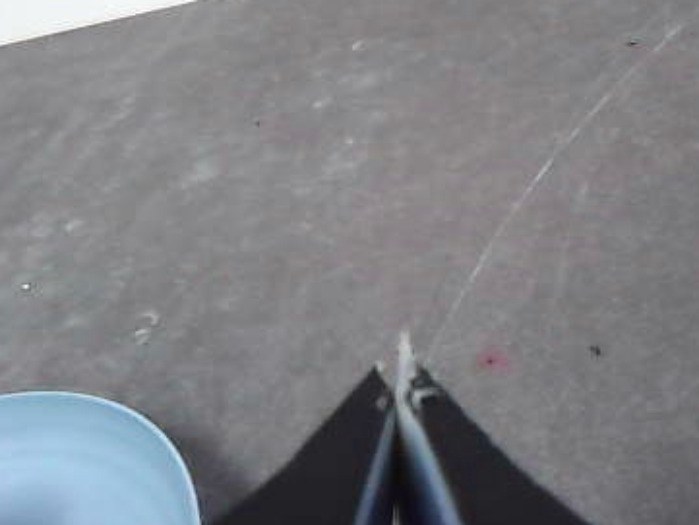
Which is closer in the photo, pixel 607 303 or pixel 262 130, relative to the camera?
pixel 607 303

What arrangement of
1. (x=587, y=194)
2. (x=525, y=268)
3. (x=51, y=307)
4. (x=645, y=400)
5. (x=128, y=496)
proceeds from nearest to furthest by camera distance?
(x=645, y=400), (x=128, y=496), (x=525, y=268), (x=587, y=194), (x=51, y=307)

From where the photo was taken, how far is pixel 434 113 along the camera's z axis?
18.77 inches

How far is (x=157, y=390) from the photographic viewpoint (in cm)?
35.1

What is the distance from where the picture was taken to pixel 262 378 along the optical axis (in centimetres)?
33.9

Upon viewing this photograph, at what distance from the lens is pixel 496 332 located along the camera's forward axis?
322 millimetres

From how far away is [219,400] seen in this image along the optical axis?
336 mm

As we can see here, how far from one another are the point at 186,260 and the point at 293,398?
12.3cm

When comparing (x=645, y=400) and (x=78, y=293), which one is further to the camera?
(x=78, y=293)

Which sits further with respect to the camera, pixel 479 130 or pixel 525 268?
pixel 479 130

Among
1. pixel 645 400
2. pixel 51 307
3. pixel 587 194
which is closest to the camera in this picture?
pixel 645 400

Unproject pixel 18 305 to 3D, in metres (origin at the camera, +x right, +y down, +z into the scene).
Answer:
(-0.158, 0.020, 0.430)

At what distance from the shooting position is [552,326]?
0.316 metres

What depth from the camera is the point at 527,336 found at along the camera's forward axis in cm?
31.6

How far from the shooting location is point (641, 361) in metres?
0.290

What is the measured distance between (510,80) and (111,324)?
252 mm

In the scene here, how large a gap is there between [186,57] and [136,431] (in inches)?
16.57

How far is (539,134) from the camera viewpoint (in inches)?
16.84

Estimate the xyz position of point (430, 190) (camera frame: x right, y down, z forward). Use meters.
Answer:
(0.039, -0.034, 0.413)

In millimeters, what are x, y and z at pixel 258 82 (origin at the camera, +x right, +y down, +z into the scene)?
(-61, -121, 583)

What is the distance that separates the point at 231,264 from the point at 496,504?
0.328 m

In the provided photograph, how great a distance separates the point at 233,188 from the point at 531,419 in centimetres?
23.9

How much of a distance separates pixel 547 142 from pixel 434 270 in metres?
0.104
